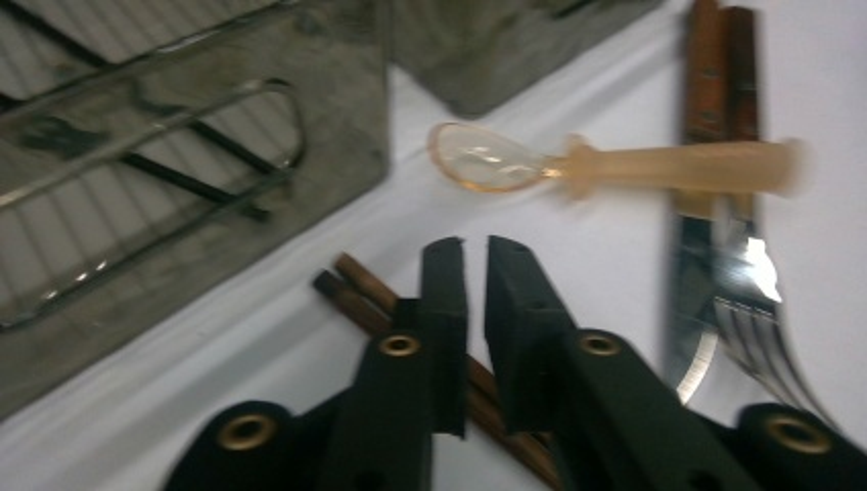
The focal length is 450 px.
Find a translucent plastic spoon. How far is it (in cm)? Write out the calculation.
Location: (491, 164)
Edges: (429, 155), (792, 177)
Size in pixels = sqrt((792 - 429)**2 + (177 - 155)**2) = 364 px
True size ~ 12.6 cm
Distance from the camera = focal length * true size / size in pixels = 450 * 12.6 / 364 = 15.6 cm
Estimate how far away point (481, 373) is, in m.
0.114
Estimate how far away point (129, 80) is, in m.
0.080
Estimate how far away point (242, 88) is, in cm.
9.7
